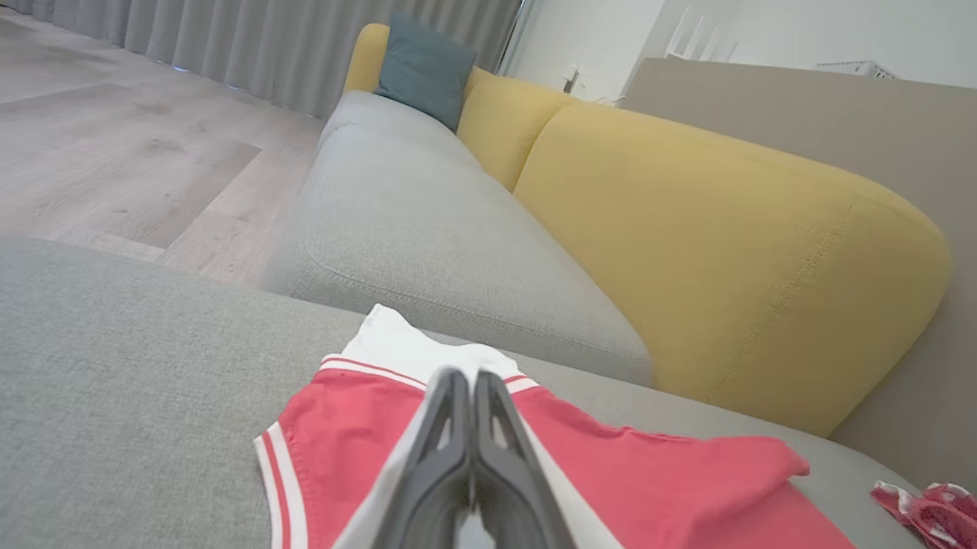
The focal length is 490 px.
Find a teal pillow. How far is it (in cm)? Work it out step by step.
Position in the image: (426, 65)
Edge pixels: (385, 52), (463, 90)
Size in pixels = sqrt((463 - 385)^2 + (90 - 52)^2) = 87 px
Physical size: about 43.3 cm
Depth = focal length * physical size / size in pixels = 490 * 43.3 / 87 = 243.9 cm
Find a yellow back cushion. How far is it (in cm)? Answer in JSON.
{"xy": [769, 266], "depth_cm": 65.2}
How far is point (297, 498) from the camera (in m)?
0.22
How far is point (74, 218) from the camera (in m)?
1.06
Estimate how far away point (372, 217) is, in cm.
69.6
